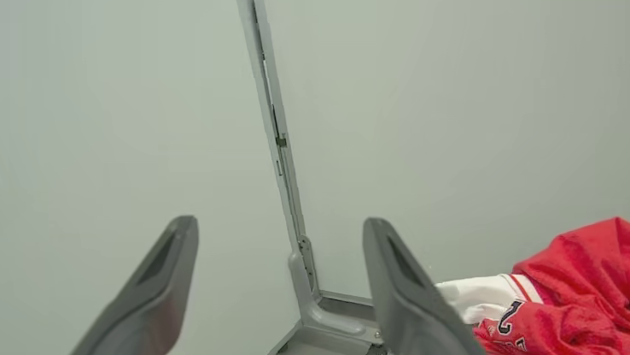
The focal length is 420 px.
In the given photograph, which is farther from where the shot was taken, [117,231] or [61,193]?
[117,231]

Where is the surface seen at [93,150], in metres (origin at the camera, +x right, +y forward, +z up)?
(-0.307, 0.553, 0.039)

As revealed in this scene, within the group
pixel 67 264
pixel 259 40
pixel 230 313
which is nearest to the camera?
pixel 67 264

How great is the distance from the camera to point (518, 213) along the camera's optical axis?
0.801m

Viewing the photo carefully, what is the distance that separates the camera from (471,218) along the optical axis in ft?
2.772

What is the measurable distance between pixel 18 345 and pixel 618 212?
2.981 ft

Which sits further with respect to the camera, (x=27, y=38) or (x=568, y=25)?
(x=568, y=25)

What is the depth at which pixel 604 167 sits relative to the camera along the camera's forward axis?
28.09 inches

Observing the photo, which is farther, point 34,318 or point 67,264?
point 67,264

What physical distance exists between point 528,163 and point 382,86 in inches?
11.72

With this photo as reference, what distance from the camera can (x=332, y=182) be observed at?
0.978 m

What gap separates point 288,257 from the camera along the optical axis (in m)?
0.969

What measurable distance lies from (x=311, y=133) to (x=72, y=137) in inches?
21.33

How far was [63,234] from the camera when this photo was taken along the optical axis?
513mm

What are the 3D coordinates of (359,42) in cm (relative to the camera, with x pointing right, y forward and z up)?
(8.6, 84.6, 26.3)

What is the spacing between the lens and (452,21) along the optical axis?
2.491 feet

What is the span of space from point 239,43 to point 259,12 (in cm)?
10.2

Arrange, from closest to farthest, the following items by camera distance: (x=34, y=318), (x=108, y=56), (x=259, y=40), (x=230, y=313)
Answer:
(x=34, y=318) < (x=108, y=56) < (x=230, y=313) < (x=259, y=40)

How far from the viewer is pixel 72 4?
0.532 metres

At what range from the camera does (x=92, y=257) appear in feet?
1.798

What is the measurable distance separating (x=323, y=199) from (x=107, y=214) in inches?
21.25

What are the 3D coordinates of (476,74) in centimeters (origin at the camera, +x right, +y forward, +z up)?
(27.7, 76.5, 17.6)

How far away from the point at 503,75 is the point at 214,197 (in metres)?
0.540
